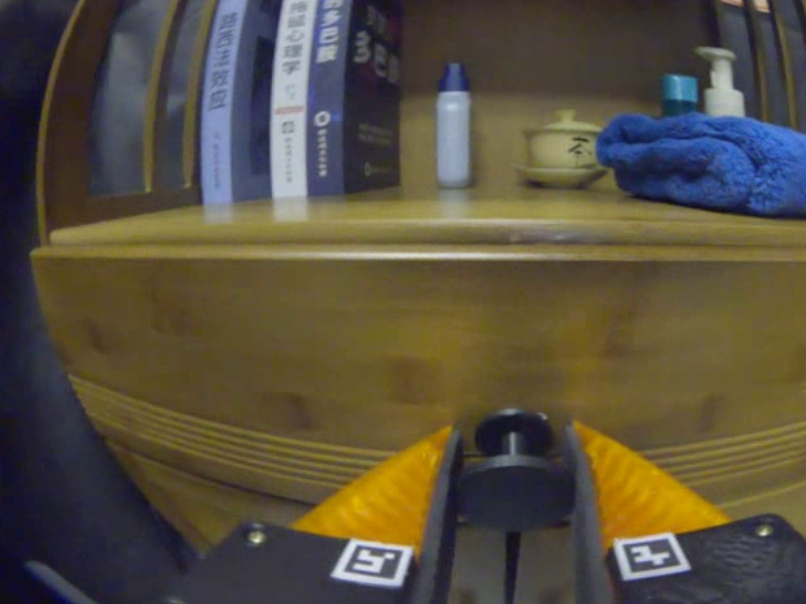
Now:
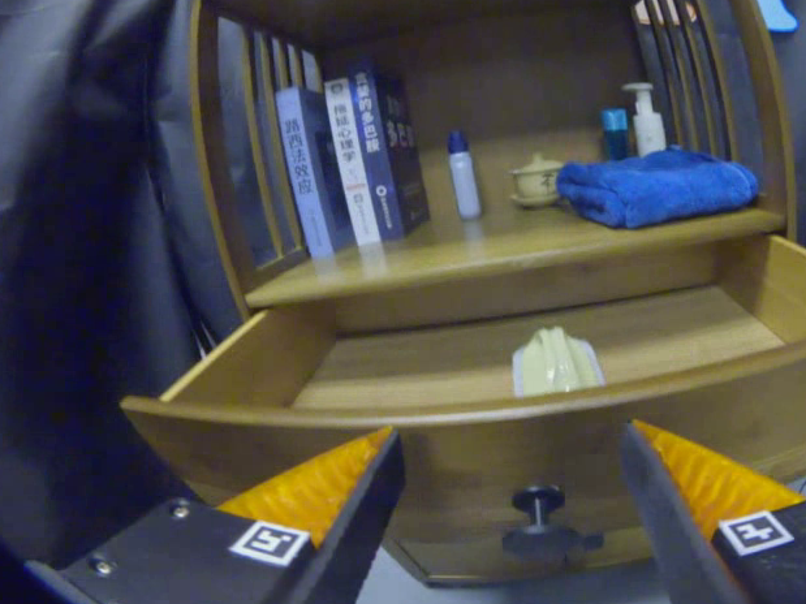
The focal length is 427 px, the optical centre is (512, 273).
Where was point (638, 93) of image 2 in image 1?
[717, 61]
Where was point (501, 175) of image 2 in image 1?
[509, 135]
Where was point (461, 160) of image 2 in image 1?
[455, 101]
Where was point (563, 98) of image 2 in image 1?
[608, 62]
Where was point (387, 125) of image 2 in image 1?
[358, 35]
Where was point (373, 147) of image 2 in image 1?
[326, 56]
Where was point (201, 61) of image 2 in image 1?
out of view
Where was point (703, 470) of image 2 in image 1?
on the gripper
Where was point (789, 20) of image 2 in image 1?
out of view
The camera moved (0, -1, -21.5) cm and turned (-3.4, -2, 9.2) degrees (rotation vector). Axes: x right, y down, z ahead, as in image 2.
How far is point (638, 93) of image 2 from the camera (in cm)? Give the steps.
In image 1: (717, 61)
Lens distortion: too large to triangulate
Depth by eye ≈ 55.5 cm
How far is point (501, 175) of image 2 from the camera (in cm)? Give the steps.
In image 1: (509, 135)
Lens distortion: too large to triangulate
Depth by eye ≈ 66.9 cm
